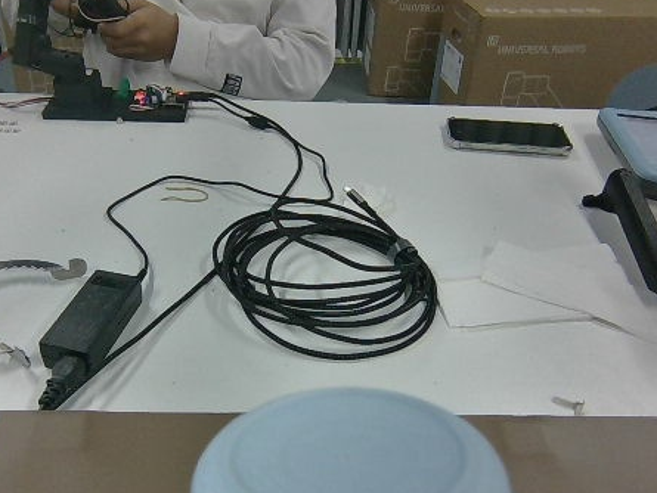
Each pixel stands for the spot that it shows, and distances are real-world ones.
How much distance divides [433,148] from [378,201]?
168 mm

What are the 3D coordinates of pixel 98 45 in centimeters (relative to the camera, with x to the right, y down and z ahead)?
(-39.5, -34.6, 117.4)

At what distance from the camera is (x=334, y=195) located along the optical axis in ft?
2.69

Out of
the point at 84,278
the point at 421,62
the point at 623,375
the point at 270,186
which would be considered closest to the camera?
the point at 623,375

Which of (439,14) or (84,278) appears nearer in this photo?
(84,278)

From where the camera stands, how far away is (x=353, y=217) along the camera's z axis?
0.78 meters

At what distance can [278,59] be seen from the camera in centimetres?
127.1

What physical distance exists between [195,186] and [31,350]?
0.31 metres

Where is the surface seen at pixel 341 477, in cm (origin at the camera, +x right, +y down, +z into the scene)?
(0.2, 4.1, 12.0)

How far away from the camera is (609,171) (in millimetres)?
906

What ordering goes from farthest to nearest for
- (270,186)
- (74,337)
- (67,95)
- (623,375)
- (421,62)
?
(421,62)
(67,95)
(270,186)
(623,375)
(74,337)

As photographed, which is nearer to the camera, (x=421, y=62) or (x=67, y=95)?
(x=67, y=95)

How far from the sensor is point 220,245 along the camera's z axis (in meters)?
0.72

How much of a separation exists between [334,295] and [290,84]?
740mm

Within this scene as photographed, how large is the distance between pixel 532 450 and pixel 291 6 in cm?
103.4

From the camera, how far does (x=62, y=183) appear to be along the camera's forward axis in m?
0.81

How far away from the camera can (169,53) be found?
1.20 meters

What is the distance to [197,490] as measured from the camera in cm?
12.1

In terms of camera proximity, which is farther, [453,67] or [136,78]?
[453,67]

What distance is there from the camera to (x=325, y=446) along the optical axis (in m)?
0.13

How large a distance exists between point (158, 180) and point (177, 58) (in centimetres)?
46.3

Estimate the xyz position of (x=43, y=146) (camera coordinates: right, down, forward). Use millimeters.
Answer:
(-368, -129, 875)

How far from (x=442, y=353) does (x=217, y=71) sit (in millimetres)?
806
